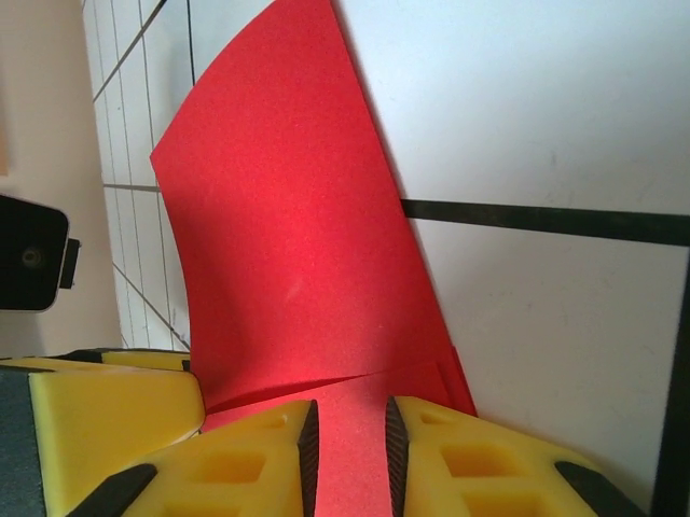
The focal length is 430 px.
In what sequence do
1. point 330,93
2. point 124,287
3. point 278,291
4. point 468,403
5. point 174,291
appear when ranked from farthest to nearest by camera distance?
point 124,287 > point 174,291 > point 278,291 > point 330,93 > point 468,403

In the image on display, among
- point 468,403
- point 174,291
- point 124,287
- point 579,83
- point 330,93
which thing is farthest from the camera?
point 124,287

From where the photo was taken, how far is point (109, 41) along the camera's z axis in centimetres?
37.2

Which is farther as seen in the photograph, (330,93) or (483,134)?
(330,93)

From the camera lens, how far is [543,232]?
0.226ft

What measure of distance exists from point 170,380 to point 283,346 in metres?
0.03

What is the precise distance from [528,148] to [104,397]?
0.11 metres

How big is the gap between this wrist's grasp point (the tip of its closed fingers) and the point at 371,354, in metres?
0.02

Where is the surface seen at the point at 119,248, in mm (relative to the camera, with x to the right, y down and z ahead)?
(-263, -17, 493)

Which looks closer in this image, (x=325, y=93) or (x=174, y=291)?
(x=325, y=93)

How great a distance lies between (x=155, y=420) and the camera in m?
0.11

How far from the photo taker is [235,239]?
141 millimetres

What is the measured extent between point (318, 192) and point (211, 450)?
0.218ft

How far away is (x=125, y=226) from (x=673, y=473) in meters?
0.47

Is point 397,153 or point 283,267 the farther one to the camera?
point 283,267

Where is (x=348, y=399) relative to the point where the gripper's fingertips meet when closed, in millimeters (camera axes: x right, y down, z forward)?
(-1, 1, 18)

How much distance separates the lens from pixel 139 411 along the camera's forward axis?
0.368ft

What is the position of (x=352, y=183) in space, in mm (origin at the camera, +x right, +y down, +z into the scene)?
(2, -19, 104)

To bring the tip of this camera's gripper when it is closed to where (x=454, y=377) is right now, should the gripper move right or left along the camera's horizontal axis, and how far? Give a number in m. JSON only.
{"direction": "right", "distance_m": 0.021}

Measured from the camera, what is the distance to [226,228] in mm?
143

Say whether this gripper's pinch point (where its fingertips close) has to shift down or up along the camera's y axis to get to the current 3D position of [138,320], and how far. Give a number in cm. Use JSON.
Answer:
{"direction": "down", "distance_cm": 2.5}

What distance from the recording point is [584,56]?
0.06m

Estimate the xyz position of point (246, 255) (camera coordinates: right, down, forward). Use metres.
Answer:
(-0.032, -0.002, 0.137)

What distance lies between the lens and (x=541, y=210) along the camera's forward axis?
0.226ft

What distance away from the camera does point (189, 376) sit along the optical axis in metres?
0.12
